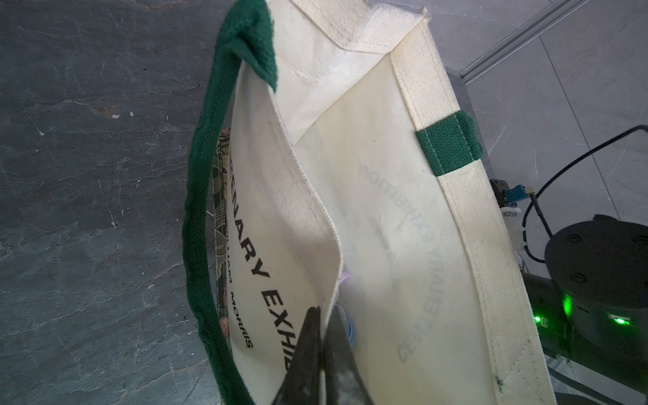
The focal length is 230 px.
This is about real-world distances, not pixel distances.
The straight-line distance between pixel [90, 123] and pixel [452, 170] is 35.3 centimeters.
The estimated distance from pixel [143, 189] to pixel [438, 69] is 29.9 centimeters.
The camera sees pixel [162, 248] at a depth of 23.9 centimeters.
The depth at pixel [143, 189] is 24.4 centimeters.
